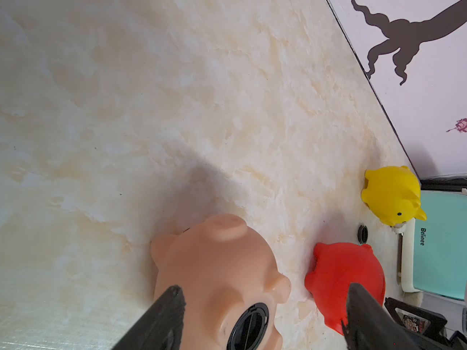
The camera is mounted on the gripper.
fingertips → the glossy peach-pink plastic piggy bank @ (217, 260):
3.5 inches
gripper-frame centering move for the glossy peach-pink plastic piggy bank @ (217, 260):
left: 1.3 inches and down: 2.0 inches
